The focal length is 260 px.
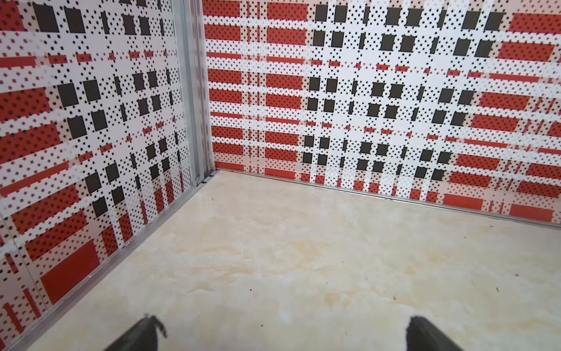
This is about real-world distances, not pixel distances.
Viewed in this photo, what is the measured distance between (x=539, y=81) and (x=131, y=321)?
614 mm

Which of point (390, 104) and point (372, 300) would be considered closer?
point (372, 300)

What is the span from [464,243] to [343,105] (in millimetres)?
280

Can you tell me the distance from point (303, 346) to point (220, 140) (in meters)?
0.413

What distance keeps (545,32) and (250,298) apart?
1.710ft

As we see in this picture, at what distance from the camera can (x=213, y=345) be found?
0.742ft

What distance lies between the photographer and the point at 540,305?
0.280 m

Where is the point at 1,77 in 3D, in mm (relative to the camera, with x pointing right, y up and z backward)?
(-245, 80, -234)

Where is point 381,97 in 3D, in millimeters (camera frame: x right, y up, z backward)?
(176, 126, -458)

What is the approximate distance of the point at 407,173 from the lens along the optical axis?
504 mm

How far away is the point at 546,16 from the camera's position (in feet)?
1.194

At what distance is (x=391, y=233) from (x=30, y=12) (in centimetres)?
47.3

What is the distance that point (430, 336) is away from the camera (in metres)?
0.078

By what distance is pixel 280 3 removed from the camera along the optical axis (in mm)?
430

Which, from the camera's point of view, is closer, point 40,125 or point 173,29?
point 40,125

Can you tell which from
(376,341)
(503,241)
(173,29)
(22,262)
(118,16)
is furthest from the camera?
(173,29)

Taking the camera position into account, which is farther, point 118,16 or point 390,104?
point 390,104

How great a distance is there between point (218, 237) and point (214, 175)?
17.8 cm

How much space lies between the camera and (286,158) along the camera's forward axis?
54.3cm

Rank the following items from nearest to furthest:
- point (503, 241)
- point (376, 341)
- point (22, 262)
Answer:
point (376, 341) < point (22, 262) < point (503, 241)

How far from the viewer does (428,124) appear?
0.459 meters

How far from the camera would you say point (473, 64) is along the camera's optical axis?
16.04 inches

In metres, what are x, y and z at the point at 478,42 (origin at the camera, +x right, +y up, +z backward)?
(0.297, 0.186, -0.395)
